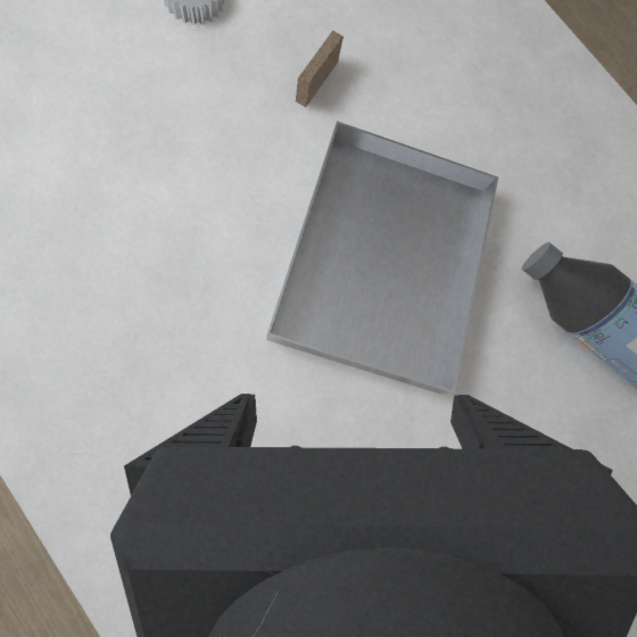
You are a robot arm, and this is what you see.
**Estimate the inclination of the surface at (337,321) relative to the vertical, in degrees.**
90 deg.

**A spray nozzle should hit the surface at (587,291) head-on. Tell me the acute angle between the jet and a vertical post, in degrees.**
41 deg.

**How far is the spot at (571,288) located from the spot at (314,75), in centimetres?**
27.6 cm.

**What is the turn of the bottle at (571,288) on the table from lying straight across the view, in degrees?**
39 deg.

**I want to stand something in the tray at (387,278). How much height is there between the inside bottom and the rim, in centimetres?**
2.2 cm.

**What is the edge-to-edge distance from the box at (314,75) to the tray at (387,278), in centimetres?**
3.8 cm.

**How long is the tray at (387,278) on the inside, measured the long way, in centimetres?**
19.2 cm.

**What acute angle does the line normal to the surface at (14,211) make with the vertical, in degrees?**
0 deg.

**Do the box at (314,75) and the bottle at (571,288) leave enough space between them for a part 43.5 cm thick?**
No.

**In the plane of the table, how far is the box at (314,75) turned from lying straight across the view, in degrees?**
60 deg.

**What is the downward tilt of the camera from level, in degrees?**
76 deg.

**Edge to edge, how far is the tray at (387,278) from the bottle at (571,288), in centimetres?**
3.6 cm.

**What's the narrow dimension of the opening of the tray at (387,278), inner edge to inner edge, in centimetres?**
14.6 cm.

